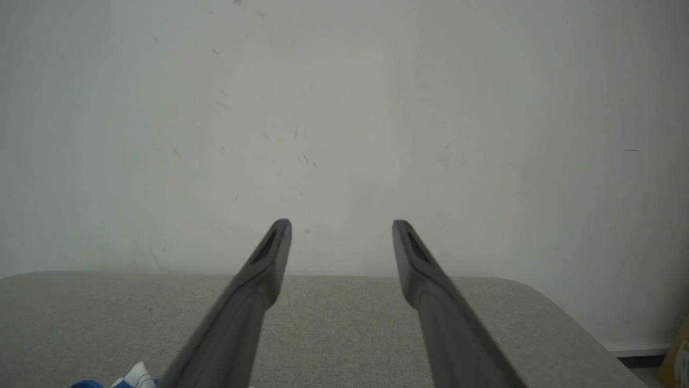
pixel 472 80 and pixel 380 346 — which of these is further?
pixel 472 80

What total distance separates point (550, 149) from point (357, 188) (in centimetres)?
39.0

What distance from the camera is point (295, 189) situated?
574 millimetres

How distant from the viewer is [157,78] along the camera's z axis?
52.2cm

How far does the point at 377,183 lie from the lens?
0.558 metres

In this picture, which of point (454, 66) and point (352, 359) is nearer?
point (352, 359)

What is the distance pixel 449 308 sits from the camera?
0.068 metres

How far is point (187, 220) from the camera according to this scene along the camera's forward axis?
0.616m

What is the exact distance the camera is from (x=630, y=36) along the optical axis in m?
0.442

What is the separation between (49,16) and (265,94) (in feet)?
1.596

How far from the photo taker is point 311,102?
0.515 m

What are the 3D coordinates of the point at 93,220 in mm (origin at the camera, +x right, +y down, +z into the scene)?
(-607, 66, 636)

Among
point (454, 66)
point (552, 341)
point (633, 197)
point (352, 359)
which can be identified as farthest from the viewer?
point (633, 197)

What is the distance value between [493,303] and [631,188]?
41.6 centimetres

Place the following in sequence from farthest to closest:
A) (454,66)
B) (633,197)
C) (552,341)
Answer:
(633,197) → (454,66) → (552,341)

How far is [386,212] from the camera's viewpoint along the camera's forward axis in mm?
577

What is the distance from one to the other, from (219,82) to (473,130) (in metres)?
0.501

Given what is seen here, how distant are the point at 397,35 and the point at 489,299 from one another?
0.478 metres

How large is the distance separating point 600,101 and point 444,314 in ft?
2.143

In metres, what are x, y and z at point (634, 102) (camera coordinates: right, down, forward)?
(0.557, -0.175, 0.474)

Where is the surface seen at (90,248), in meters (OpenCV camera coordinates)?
(-0.640, 0.139, 0.662)

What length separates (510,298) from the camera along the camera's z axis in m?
0.432

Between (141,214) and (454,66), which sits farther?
(141,214)
